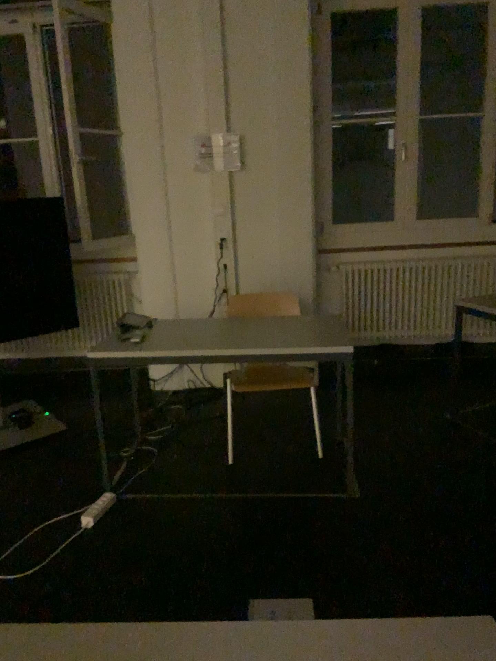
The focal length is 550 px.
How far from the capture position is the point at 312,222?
3.69m

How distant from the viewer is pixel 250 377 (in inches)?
115

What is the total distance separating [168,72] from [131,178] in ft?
2.28

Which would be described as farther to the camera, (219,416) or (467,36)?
(467,36)

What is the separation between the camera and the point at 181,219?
12.2ft

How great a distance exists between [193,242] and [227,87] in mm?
1005

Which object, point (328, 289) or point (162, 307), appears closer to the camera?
point (162, 307)

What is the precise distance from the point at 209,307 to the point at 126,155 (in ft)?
3.73

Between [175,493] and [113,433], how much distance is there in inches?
31.9

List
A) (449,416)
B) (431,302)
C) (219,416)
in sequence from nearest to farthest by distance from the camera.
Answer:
1. (449,416)
2. (219,416)
3. (431,302)

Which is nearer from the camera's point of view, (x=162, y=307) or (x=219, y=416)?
(x=219, y=416)

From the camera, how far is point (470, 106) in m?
3.96

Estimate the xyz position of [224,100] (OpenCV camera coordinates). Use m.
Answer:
(-0.14, -1.41, 3.51)

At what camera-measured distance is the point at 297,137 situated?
3.53 metres

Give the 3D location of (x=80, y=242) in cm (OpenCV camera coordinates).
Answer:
(-130, -63, 430)

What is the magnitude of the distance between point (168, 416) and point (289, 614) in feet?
6.17

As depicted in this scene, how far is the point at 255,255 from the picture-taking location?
12.3ft

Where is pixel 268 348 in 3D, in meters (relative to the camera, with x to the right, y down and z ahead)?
(0.10, 0.11, 2.51)

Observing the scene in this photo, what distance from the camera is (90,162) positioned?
13.6ft

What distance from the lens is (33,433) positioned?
3.36 m

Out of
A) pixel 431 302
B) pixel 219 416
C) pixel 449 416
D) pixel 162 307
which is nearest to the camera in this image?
pixel 449 416

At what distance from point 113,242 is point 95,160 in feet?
2.03

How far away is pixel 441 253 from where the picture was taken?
13.5 ft
